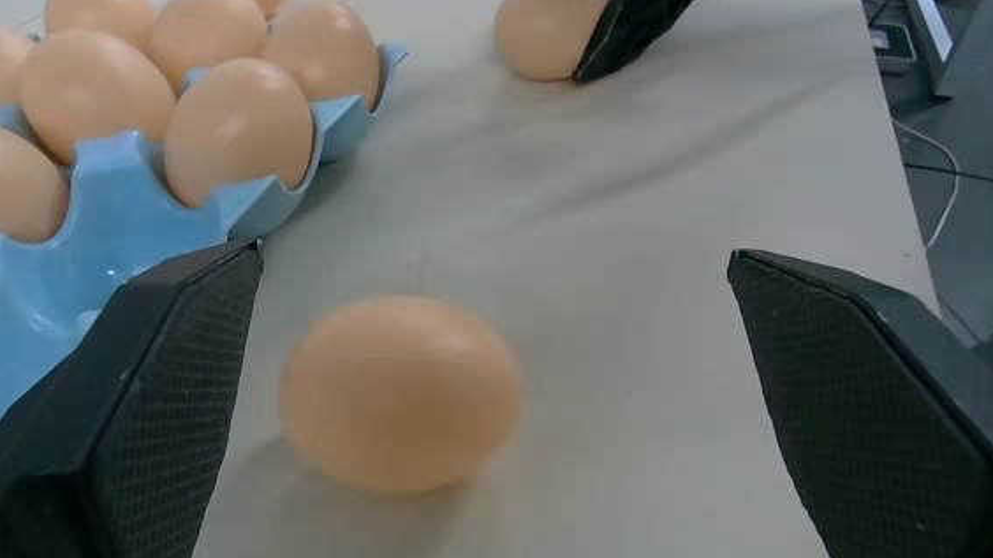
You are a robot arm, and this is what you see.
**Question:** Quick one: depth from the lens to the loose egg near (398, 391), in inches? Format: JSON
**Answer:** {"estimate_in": 5.3}

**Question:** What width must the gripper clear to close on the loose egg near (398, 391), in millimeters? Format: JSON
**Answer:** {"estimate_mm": 49}

